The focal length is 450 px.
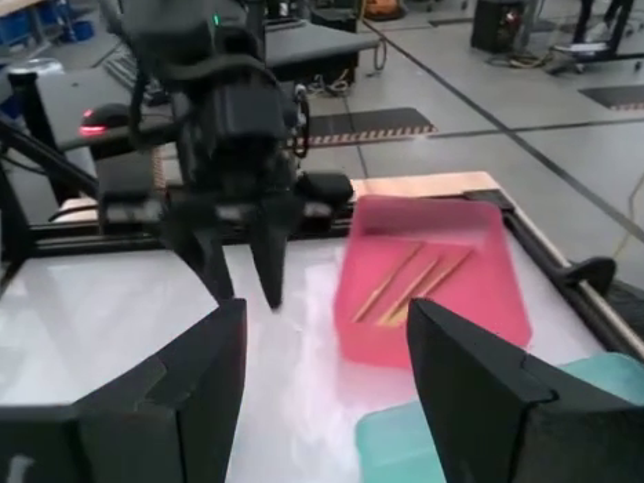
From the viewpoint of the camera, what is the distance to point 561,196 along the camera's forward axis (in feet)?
7.922

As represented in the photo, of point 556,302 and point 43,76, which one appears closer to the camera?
point 556,302

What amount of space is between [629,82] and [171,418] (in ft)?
15.529

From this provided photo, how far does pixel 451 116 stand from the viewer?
3291mm

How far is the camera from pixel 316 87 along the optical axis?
150.63 inches

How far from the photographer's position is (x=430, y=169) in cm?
262.6

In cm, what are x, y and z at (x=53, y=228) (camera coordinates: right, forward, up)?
(-41.5, 65.2, 2.0)

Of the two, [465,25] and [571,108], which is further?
[465,25]

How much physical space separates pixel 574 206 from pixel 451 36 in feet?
11.641

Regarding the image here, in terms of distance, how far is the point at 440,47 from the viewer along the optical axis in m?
4.805

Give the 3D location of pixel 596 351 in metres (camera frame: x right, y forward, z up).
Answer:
(0.289, 0.498, -0.116)

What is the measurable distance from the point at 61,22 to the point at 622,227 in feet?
17.011

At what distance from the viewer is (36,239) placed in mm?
639

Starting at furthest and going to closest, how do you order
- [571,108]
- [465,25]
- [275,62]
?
[465,25] > [571,108] > [275,62]

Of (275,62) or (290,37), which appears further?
(290,37)

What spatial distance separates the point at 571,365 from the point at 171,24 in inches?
17.08

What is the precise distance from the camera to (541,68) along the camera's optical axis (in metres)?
4.203

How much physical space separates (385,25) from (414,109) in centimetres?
254.6

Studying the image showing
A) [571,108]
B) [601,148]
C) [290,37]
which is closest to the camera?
[290,37]

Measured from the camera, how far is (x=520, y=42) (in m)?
4.353

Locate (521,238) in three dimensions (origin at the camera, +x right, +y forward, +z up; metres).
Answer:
(0.276, 0.647, 0.005)

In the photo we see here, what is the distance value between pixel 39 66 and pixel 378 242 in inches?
49.95

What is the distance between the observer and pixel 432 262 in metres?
0.615
